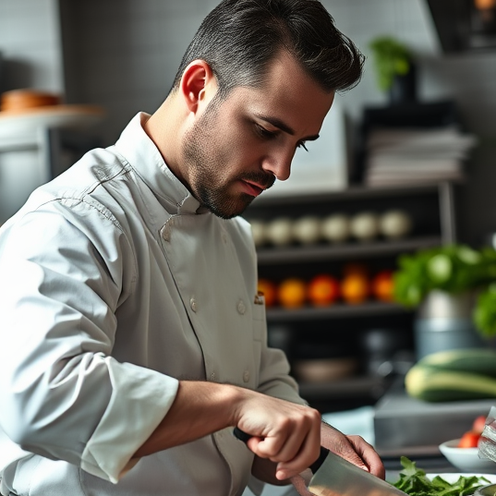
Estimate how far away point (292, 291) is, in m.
5.195
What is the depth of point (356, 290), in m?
5.152
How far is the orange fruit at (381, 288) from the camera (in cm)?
514.5
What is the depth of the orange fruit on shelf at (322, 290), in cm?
517.6
